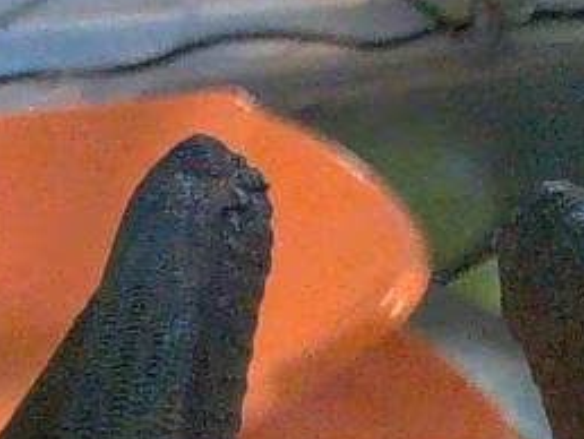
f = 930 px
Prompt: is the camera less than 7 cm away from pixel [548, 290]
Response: nope

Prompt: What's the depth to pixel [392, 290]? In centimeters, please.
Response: 19.5 cm

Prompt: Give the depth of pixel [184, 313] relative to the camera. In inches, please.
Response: 2.8 in

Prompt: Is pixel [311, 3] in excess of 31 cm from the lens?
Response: yep

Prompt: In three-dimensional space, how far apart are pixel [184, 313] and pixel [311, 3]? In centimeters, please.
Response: 57.9 cm

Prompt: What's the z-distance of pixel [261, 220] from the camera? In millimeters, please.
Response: 100 mm

